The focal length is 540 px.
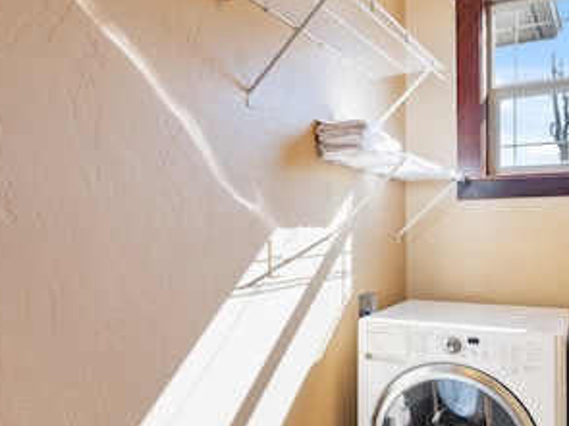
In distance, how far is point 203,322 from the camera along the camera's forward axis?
1.31 metres

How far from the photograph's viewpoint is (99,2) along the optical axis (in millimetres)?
1081

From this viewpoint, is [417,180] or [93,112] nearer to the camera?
[93,112]

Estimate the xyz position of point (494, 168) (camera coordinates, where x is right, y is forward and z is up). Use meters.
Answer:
(0.99, 2.52, 0.20)

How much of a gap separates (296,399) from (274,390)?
155 mm

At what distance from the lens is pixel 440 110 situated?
8.50 feet

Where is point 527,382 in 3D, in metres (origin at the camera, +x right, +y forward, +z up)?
(0.75, 1.63, -0.53)

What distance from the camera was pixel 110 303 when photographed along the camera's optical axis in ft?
3.53

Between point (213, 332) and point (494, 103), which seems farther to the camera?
point (494, 103)

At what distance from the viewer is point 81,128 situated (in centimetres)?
103

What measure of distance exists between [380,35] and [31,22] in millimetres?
1296

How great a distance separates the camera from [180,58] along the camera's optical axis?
1.27m

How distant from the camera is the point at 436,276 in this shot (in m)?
2.54

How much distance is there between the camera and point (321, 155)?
1813 mm

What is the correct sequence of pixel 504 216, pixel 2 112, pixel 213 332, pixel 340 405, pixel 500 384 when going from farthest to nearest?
pixel 504 216
pixel 340 405
pixel 500 384
pixel 213 332
pixel 2 112

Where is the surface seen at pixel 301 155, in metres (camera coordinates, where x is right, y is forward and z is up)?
(0.06, 1.73, 0.18)

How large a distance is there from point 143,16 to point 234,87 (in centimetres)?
32

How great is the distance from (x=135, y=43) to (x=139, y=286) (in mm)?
511

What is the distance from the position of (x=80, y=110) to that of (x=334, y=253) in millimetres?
1139

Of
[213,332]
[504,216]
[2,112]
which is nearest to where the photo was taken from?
[2,112]

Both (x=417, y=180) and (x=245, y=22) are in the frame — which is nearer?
(x=245, y=22)

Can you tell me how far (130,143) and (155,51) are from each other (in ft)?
0.74

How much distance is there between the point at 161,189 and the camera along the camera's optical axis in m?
1.20
